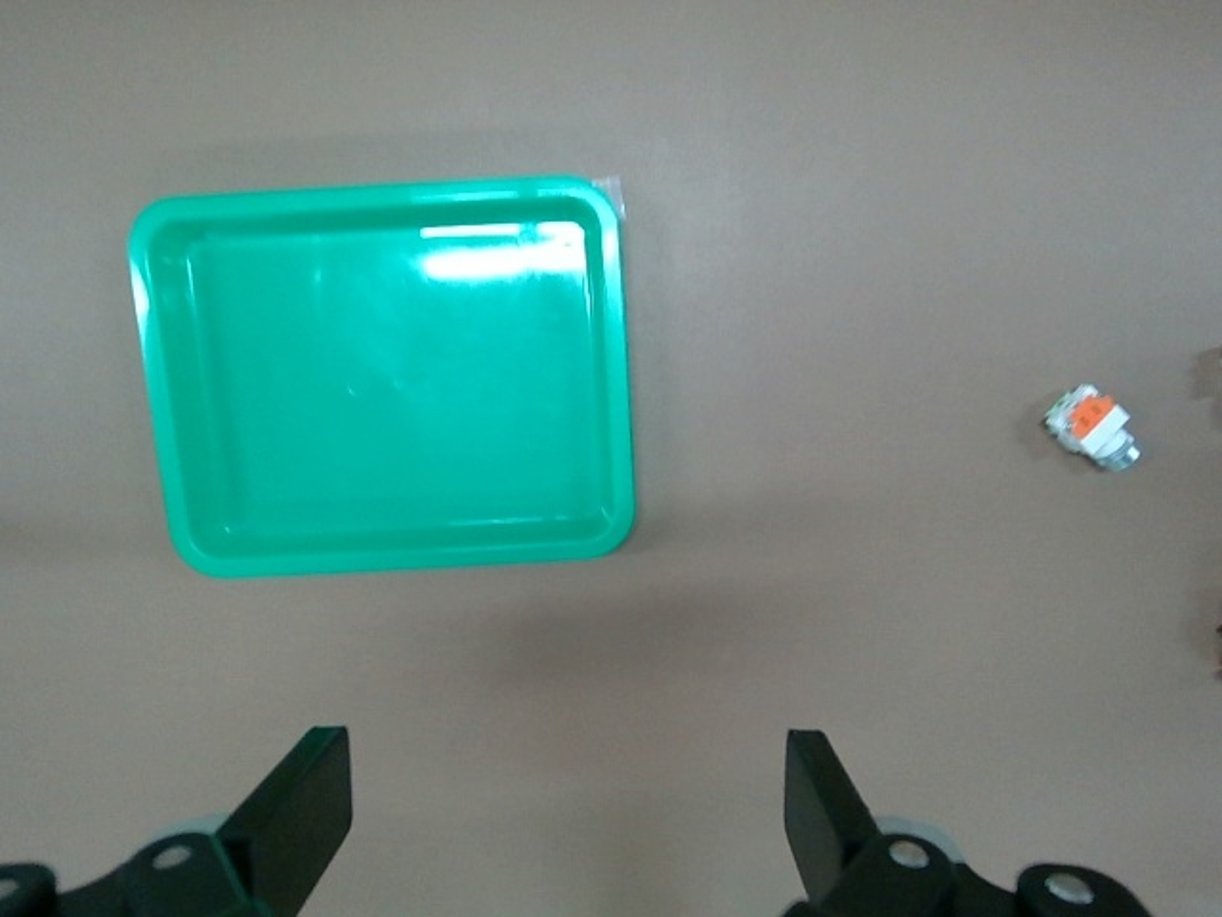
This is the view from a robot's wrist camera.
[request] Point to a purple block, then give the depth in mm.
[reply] I can't find the purple block in this picture.
